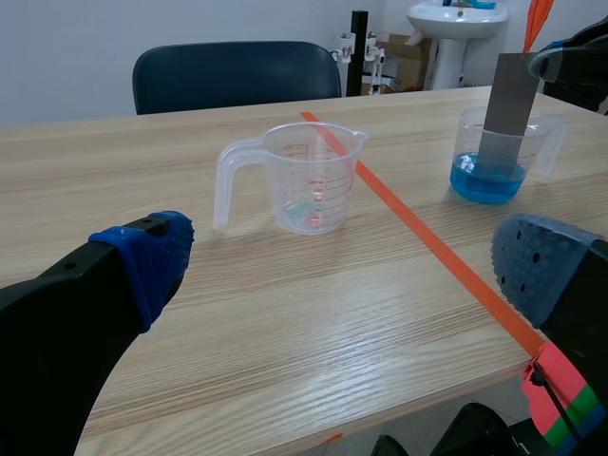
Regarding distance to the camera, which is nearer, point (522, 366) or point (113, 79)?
point (522, 366)

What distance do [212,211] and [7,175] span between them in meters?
0.272

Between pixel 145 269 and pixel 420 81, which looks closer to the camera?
pixel 145 269

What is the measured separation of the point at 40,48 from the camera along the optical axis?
142.9cm

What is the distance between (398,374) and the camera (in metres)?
0.243

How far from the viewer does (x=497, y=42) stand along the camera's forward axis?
2.309 m

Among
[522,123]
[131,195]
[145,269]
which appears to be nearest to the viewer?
[145,269]

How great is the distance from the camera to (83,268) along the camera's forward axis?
0.242 ft

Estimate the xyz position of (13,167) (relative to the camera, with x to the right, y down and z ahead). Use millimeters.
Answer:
(-368, -84, 463)

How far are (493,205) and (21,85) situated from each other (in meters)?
1.795

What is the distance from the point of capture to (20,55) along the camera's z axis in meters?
1.412

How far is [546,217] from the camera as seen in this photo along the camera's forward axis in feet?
1.331

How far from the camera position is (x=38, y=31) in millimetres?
1398

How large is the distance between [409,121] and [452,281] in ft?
1.320

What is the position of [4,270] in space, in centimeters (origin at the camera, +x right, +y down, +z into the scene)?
(-25.6, 3.0, 31.2)

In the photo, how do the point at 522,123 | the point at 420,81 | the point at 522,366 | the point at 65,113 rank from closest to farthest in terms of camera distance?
the point at 522,366, the point at 522,123, the point at 65,113, the point at 420,81

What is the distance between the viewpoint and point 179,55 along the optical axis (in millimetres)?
740

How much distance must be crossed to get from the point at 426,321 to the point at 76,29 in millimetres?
1764

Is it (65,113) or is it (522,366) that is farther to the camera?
(65,113)

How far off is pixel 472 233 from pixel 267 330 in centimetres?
23.3

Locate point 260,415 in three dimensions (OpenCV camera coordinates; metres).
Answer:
(-0.027, 0.106, 0.218)

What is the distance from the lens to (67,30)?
1438mm

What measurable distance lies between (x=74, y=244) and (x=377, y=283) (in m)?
0.278
